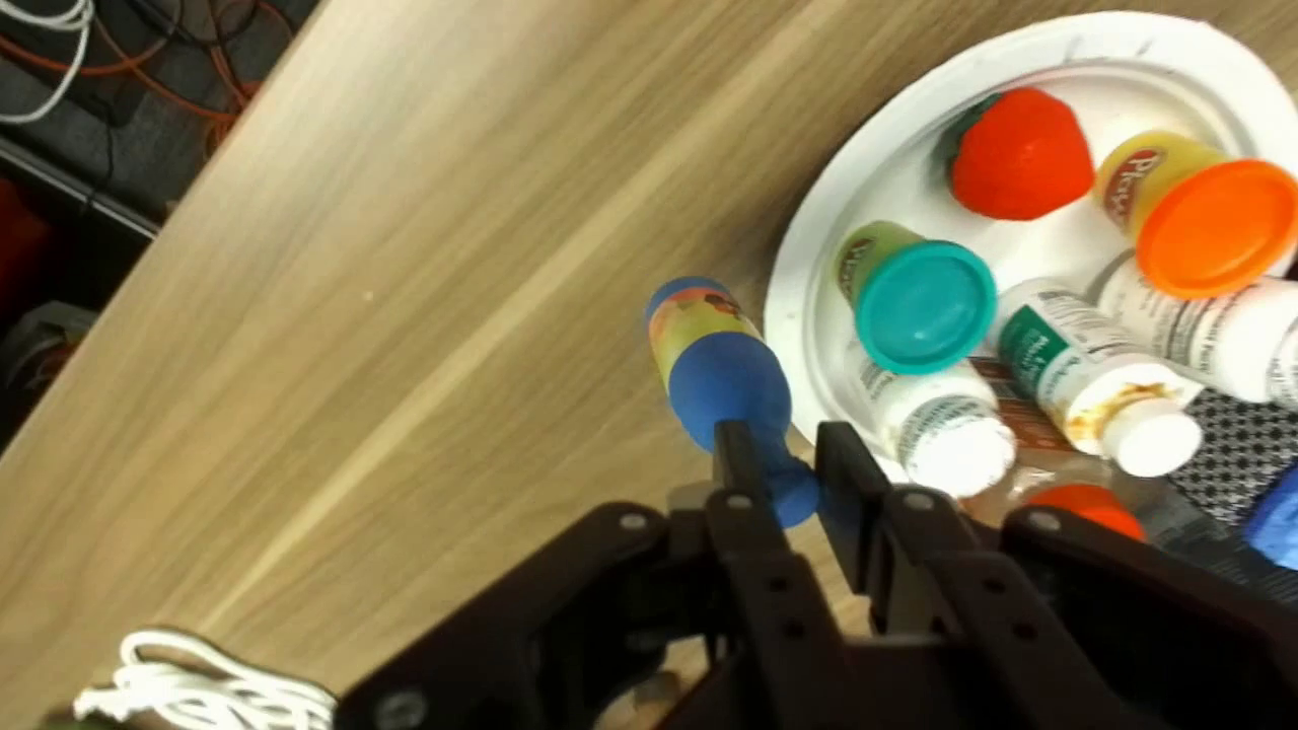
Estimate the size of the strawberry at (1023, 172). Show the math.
Physical size ≈ 4.2 cm
Opposite edges: (991, 107), (1044, 214)
Size in pixels = √((1044 − 991)² + (214 − 107)²) = 119 px
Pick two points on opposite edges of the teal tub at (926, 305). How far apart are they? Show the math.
Physical size ≈ 5.1 cm
Opposite edges: (888, 371), (931, 239)
Size in pixels = √((931 − 888)² + (371 − 239)²) = 139 px
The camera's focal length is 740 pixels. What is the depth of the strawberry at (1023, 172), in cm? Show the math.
Distance from the camera = focal length × physical size / size in pixels = 740 × 4.2 / 119 = 26.1 cm
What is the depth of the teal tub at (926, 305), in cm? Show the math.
Distance from the camera = focal length × physical size / size in pixels = 740 × 5.1 / 139 = 27.2 cm
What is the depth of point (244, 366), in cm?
33.2
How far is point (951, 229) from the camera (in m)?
0.313
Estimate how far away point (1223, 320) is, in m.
0.275
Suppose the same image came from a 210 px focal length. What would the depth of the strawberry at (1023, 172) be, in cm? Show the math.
Distance from the camera = focal length × physical size / size in pixels = 210 × 4.2 / 119 = 7.4 cm
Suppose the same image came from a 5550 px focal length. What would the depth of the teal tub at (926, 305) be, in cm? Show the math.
Distance from the camera = focal length × physical size / size in pixels = 5550 × 5.1 / 139 = 203.6 cm
